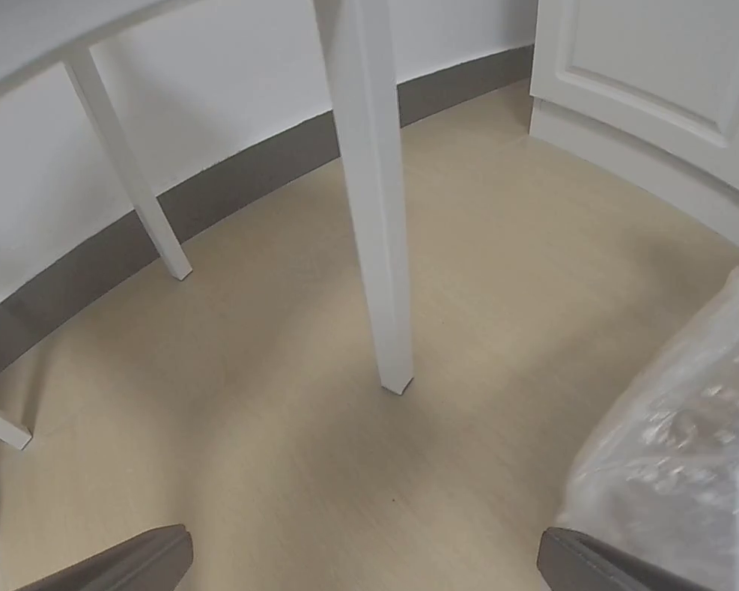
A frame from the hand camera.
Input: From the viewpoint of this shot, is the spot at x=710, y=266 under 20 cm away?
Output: No.
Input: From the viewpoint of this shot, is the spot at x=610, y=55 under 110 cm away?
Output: Yes.
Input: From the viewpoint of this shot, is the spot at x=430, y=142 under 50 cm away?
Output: No.
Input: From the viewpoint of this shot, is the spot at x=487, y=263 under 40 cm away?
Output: No.
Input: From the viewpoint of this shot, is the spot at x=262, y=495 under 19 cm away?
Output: No.
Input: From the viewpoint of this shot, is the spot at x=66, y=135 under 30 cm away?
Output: No.
